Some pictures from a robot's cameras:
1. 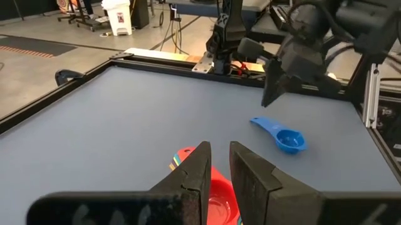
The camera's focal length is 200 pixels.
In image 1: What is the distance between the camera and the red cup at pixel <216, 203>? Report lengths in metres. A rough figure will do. 0.23 meters
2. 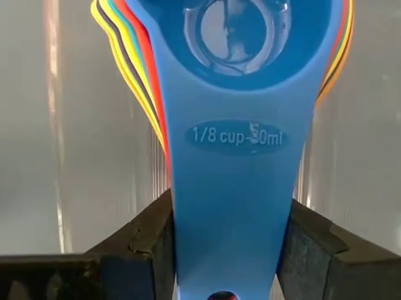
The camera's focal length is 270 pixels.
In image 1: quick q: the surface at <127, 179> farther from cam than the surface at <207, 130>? no
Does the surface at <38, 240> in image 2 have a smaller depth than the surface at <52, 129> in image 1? yes
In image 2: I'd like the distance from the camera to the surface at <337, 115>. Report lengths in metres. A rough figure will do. 0.24 meters
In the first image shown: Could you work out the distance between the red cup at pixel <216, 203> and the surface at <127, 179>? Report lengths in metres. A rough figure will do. 0.16 meters
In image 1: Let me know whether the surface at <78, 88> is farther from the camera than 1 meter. no
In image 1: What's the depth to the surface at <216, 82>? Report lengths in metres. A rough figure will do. 0.60 meters
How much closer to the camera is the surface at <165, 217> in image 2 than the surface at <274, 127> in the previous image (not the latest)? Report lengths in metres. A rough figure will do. 0.34 meters
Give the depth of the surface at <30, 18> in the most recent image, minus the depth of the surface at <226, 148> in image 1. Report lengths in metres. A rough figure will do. -0.16 meters
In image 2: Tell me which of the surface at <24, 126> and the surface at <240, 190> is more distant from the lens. the surface at <24, 126>
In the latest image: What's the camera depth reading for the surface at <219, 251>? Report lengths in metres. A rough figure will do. 0.08 meters
